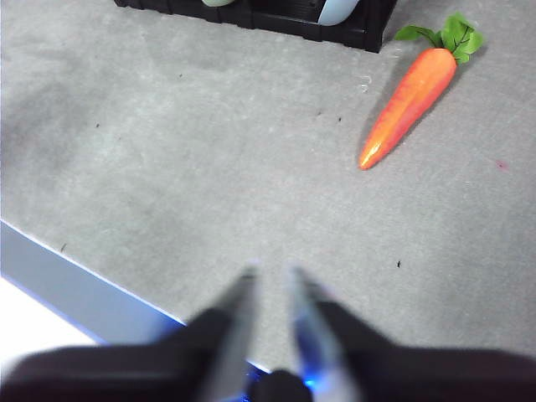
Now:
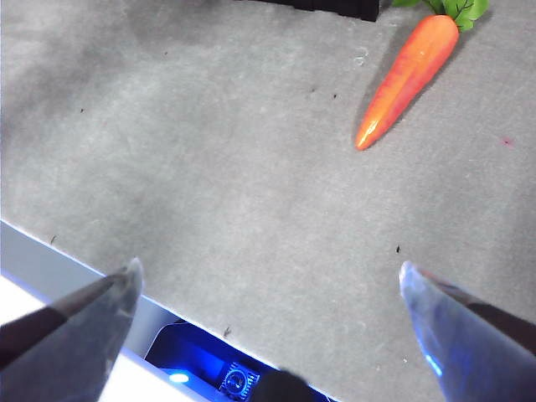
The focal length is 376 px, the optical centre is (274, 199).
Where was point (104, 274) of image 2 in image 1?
[111, 281]
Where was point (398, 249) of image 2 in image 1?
[398, 264]
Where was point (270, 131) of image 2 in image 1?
[278, 149]
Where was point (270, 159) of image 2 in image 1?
[277, 176]
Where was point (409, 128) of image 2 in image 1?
[409, 151]
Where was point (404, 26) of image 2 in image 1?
[405, 57]
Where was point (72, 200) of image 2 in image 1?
[84, 210]
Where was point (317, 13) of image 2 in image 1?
[324, 44]
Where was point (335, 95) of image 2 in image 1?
[340, 119]
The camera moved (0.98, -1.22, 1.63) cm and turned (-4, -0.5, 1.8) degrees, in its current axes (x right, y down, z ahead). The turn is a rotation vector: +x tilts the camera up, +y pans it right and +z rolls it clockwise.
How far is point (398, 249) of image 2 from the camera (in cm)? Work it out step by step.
In image 1: (398, 264)
Lens distortion: small
Corrected for the turn = (398, 264) rotated by (4, 0.5, -1.8) degrees = (402, 233)
Parallax in y = 233 - 249 = -16 px
Pixels from centre = 233 - 199 = 34 px
Depth = (focal length * move down - pixels from centre * move ahead) / parallax = (376 * (-1.22) - 34 * 1.63) / (-16) = (-458.72 - 55.42) / (-16) = -514.14 / (-16) = 32.1 cm
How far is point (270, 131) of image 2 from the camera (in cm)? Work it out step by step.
In image 1: (278, 149)
Lens distortion: small
Corrected for the turn = (278, 149) rotated by (4, 0.5, -1.8) degrees = (279, 122)
Parallax in x = 279 - 270 = 9 px, too small to triangulate
Depth by eye ≈ 38.5 cm
